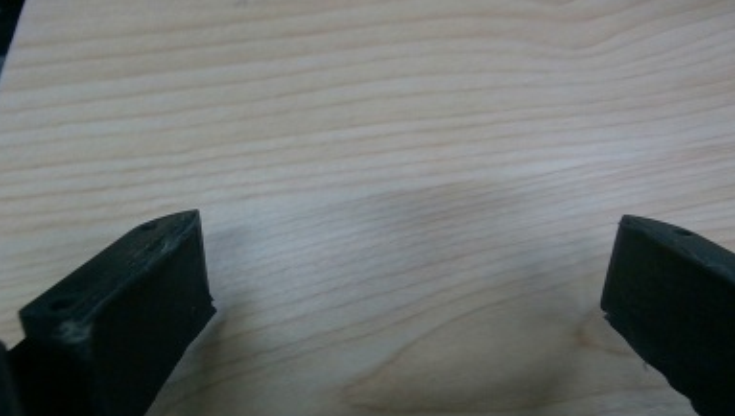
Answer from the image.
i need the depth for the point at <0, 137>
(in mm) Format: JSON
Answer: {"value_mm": 131}
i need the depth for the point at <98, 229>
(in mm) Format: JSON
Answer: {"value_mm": 116}
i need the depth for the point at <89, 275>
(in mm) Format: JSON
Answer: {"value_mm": 64}
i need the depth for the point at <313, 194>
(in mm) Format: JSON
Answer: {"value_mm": 120}
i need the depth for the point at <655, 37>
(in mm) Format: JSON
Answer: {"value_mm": 151}
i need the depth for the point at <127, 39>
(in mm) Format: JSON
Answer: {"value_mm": 151}
